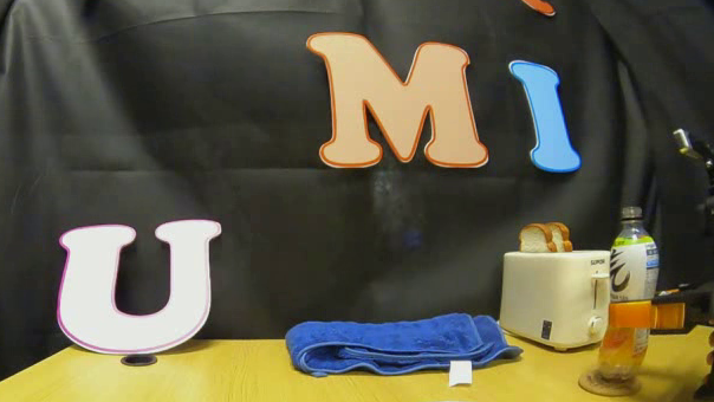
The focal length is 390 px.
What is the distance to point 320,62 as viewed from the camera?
0.705 metres

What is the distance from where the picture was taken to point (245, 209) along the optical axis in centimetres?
64.0

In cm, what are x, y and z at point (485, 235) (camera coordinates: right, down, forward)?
(26.1, 6.9, 73.1)

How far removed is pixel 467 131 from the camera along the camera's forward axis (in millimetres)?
738

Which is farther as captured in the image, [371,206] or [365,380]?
[371,206]

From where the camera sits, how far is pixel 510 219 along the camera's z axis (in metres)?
0.746

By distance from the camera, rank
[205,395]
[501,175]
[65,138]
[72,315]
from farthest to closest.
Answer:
[501,175] > [65,138] > [72,315] > [205,395]

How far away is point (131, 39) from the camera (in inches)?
24.96

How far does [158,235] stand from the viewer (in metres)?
0.594

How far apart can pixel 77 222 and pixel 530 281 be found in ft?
2.609

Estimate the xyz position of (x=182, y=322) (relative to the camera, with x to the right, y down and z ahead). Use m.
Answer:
(-0.257, 0.209, 0.499)

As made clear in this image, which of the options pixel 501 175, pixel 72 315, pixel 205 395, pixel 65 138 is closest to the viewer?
pixel 205 395

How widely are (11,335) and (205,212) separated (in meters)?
0.433

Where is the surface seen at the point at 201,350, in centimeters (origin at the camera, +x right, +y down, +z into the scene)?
(-23.1, 26.5, 50.8)

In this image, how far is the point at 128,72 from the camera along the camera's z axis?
622mm

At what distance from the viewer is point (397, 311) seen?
2.221 ft

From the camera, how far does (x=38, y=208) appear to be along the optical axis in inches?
18.82

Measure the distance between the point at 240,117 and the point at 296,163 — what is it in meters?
0.142

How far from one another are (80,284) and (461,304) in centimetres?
68.3

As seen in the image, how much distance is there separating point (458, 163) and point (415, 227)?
0.167 metres

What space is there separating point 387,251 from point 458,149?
0.265 metres

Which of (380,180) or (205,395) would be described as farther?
(380,180)
